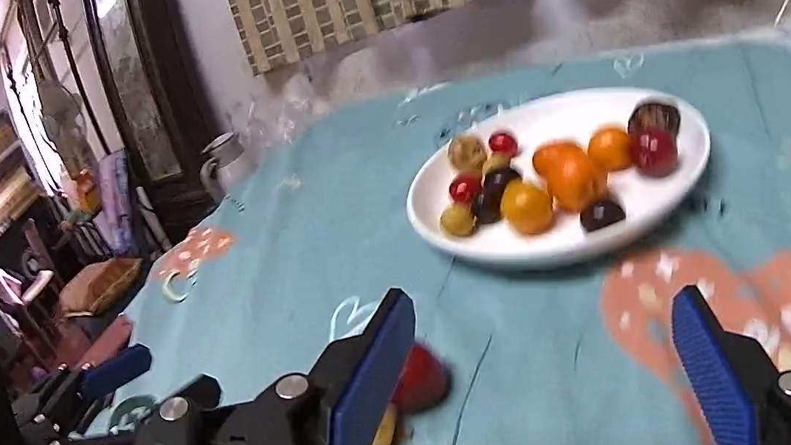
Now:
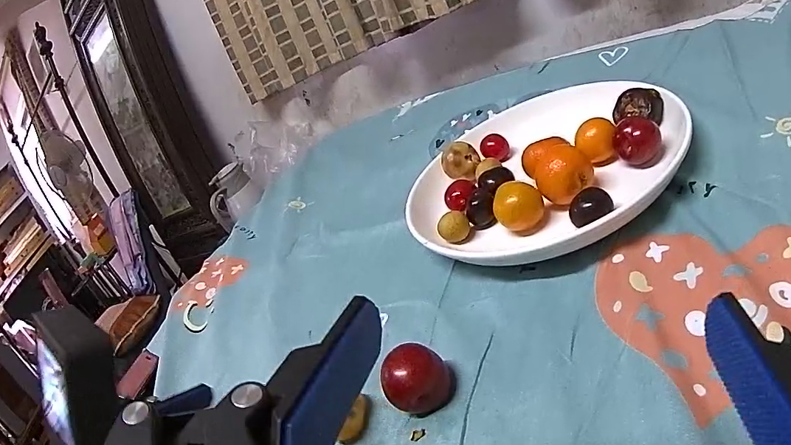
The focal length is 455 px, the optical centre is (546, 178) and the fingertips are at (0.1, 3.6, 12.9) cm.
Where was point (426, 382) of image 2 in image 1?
[421, 381]
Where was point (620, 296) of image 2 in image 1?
[628, 308]
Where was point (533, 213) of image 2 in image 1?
[542, 215]
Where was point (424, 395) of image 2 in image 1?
[418, 394]
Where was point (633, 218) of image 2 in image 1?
[645, 230]
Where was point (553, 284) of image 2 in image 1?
[558, 290]
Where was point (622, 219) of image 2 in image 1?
[634, 230]
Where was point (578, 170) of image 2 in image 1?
[592, 176]
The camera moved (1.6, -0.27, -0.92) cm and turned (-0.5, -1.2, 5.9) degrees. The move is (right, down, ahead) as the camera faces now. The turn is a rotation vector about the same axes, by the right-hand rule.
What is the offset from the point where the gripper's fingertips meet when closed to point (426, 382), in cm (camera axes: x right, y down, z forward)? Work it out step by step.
In image 1: (421, 381)
Lens distortion: too large to triangulate
Depth ≈ 22.8 cm
Right of the camera ≈ -6.7 cm
Down from the camera ≈ 11.4 cm
Offset = (right, down, depth) - fingertips = (-6.7, 11.4, 22.8) - (0.1, 3.6, 12.9) = (-6.8, 7.8, 9.9) cm
Between the fingers? no
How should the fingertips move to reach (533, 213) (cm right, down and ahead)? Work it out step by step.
In image 1: (542, 215)
Lens distortion: small
Without the rotation = (542, 215) rotated by (0.5, 1.2, -5.9) degrees = (555, 211)
Parallax in x = 555 - 533 = 22 px
Pixels from centre = 555 - 546 = 9 px
Depth = (focal length * move right - pixels from centre * move ahead) / parallax = (455 * 1.6 - 9 * (-0.92)) / 22 = (728 - (-8.28)) / 22 = 736.28 / 22 = 33.5 cm
Right of the camera = (x - centre x) * depth / focal length = (533 - 546) * 33.5 / 455 = -1.0 cm
Down from the camera = (y - centre y) * depth / focal length = (213 - 178) * 33.5 / 455 = 2.6 cm
Offset = (right, down, depth) - fingertips = (-1.0, 2.6, 33.5) - (0.1, 3.6, 12.9) = (-1.1, -1.0, 20.6) cm
Between the fingers? no
